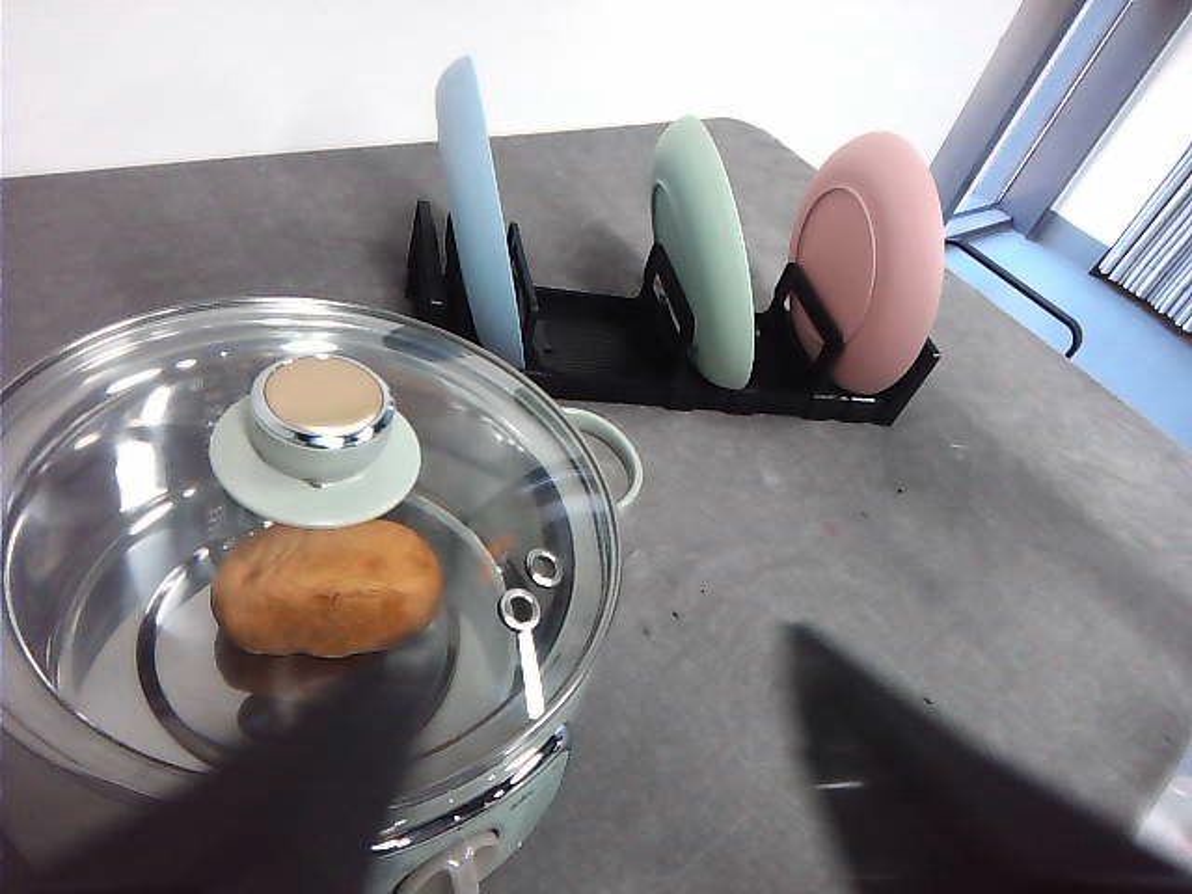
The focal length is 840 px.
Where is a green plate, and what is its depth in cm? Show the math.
Position in the image: (697, 224)
Endpoints: (671, 126), (736, 388)
Span in the image = sqrt((736 - 671)^2 + (388 - 126)^2) = 270 px
Real span ≈ 18.8 cm
Depth = focal length * real span / span in the image = 840 * 18.8 / 270 = 58.5 cm
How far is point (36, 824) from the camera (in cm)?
28.2
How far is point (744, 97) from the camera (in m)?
1.113
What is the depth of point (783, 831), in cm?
43.4
